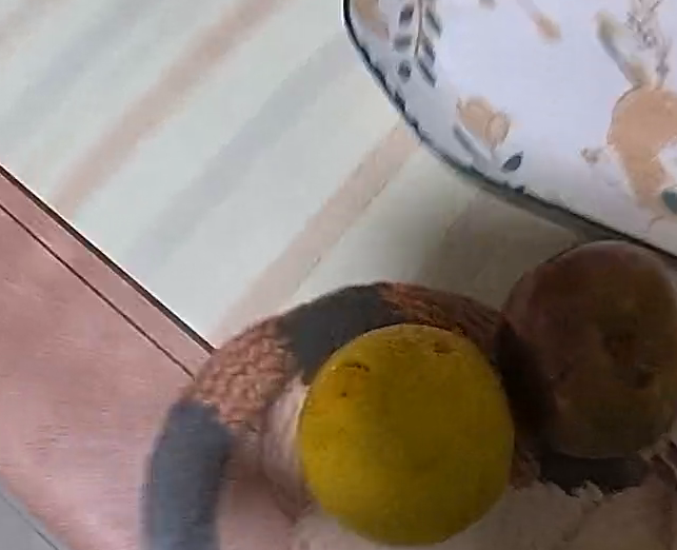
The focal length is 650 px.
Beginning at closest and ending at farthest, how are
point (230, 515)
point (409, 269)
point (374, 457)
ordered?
point (374, 457), point (230, 515), point (409, 269)

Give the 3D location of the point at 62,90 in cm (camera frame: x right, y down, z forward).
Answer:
(-10.7, -7.8, 23.7)

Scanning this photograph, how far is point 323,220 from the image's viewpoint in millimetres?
228

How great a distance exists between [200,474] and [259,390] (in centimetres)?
3.5

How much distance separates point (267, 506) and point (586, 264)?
127 mm

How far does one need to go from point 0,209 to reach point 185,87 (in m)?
0.09

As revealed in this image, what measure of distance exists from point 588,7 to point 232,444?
9.07 inches

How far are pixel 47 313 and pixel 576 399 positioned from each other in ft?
0.58

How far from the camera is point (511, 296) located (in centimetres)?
18.8

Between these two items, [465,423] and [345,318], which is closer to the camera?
[465,423]

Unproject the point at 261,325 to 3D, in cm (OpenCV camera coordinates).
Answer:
(-2.6, 1.7, 21.8)

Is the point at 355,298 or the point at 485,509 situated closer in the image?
the point at 485,509

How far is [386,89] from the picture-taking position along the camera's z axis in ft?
0.68

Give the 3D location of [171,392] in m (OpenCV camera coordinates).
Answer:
(-0.057, 0.039, 0.211)

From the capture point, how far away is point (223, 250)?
0.22 metres

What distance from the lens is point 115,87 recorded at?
0.24m

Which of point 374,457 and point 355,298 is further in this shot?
point 355,298

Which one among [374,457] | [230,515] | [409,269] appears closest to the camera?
[374,457]

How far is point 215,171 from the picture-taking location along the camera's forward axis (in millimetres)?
231

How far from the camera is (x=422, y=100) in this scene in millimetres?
220

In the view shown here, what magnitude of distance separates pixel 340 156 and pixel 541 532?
5.96 inches

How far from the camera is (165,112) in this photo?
0.775ft

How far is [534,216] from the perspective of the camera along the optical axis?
23.3 centimetres
